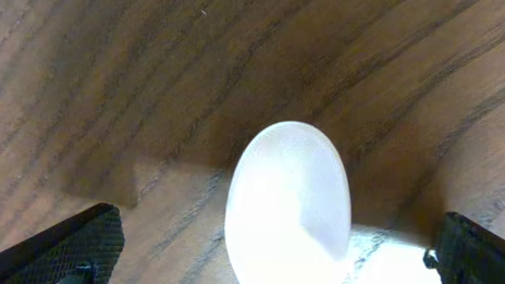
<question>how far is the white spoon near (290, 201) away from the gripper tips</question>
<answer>1.0 cm</answer>
